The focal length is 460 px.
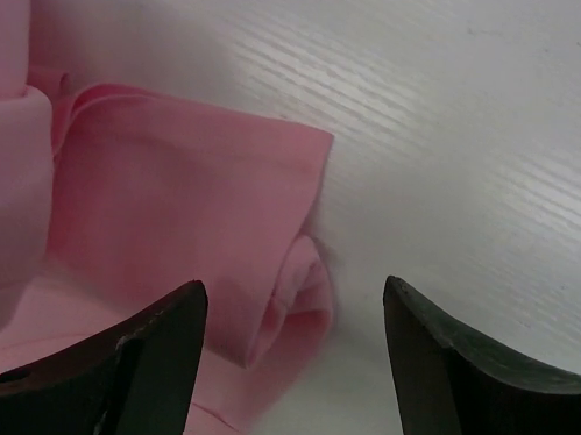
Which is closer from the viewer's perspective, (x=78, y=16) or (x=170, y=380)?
(x=170, y=380)

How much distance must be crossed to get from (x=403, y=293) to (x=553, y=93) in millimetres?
102

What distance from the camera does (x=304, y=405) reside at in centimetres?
20.1

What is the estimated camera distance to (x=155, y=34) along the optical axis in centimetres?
19.9

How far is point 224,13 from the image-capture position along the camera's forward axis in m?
0.191

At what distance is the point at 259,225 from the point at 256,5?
0.292 ft

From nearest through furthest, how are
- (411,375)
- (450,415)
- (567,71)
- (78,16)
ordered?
(450,415)
(411,375)
(567,71)
(78,16)

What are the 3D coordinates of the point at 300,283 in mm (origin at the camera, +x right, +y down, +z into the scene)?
(4, 25, 176)

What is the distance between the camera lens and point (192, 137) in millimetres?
192

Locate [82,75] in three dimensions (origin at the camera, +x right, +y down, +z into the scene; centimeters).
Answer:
(-9.2, -6.3, 20.9)

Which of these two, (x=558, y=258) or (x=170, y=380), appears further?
(x=558, y=258)

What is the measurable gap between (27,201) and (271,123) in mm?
92

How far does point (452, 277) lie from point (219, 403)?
11.3cm

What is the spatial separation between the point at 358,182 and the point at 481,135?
5.0cm

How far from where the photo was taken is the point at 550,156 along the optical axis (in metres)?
0.167

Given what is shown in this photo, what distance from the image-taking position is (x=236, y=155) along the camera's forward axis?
0.189 metres

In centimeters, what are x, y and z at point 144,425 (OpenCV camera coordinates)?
(-3.0, 4.3, 9.5)

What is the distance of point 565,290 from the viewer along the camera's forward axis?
0.170 metres

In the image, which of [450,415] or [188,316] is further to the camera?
[188,316]

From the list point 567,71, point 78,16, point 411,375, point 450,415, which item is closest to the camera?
point 450,415

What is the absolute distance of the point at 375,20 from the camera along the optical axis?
0.177 m

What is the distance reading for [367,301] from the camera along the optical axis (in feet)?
0.621

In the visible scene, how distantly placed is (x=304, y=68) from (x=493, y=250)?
10.4cm
